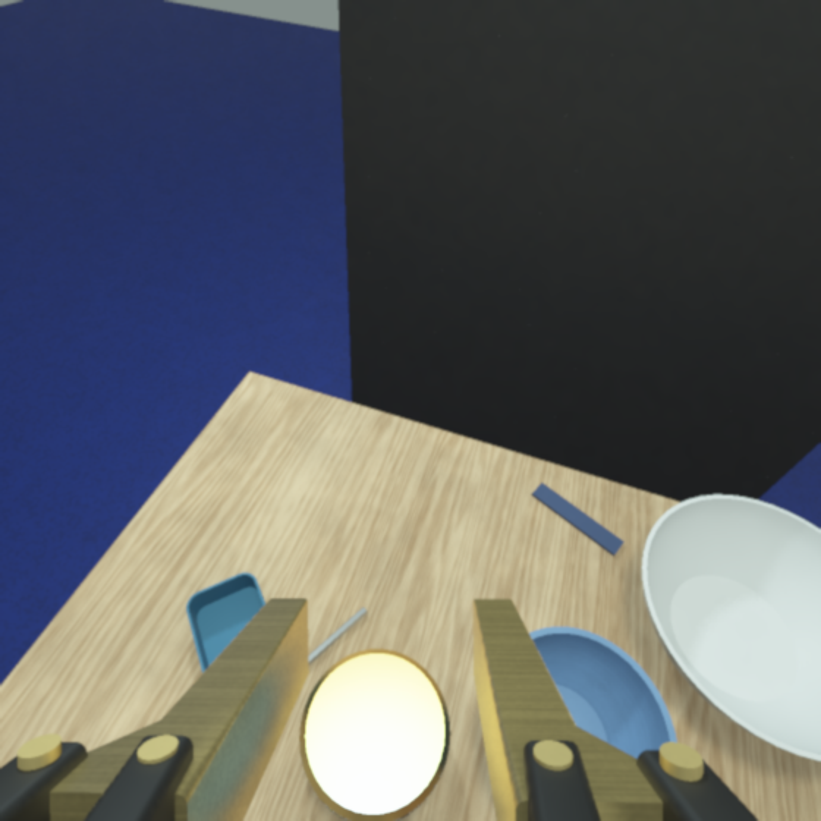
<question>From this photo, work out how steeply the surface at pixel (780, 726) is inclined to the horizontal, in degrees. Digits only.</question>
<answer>49</answer>
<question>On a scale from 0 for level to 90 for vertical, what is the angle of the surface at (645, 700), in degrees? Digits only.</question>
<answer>81</answer>
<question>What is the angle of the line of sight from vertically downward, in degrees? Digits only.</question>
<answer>41</answer>
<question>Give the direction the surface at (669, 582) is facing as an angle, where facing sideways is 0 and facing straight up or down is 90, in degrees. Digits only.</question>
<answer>45</answer>
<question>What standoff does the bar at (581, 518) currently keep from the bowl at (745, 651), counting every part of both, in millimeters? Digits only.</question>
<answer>32</answer>
